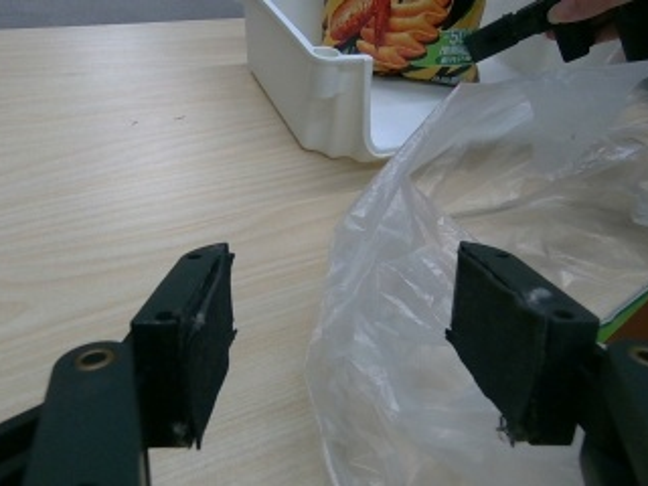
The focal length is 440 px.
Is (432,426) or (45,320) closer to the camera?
(432,426)

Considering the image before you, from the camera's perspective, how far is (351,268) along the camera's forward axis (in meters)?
0.153

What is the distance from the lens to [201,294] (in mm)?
80

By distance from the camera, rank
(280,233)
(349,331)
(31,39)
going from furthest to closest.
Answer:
(31,39), (280,233), (349,331)

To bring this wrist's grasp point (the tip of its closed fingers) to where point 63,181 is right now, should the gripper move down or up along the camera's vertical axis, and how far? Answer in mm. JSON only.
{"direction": "up", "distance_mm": 45}

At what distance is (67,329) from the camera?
19.6 centimetres

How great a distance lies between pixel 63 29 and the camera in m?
0.424

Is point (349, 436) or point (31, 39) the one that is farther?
point (31, 39)

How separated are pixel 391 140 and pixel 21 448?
1.054ft

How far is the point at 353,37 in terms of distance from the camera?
380 mm

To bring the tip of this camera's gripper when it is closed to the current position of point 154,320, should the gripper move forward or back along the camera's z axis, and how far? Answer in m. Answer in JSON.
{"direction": "back", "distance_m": 0.044}

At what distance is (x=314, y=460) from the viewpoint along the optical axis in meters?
0.171

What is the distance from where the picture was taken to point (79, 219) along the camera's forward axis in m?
0.245

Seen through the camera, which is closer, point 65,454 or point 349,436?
point 65,454

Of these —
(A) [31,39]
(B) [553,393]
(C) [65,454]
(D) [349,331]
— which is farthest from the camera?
(A) [31,39]

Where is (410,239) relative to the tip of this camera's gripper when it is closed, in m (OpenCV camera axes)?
(0.026, -0.008, 0.054)

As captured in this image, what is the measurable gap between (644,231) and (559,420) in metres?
0.259

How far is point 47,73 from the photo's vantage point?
1.176ft

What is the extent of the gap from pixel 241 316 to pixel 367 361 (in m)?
0.088

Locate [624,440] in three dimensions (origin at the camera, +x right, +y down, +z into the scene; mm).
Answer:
(39, 25, 58)

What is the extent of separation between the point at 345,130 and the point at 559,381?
24.0 cm

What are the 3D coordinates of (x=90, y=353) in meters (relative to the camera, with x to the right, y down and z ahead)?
(-0.036, 0.017, 0.066)

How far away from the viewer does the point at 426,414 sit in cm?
14.9

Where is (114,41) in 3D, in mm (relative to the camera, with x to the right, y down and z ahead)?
(-206, -198, 419)

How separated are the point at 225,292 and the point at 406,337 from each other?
7.7 centimetres

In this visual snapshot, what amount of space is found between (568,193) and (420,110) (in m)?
0.151

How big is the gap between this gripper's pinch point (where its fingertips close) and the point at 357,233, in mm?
44
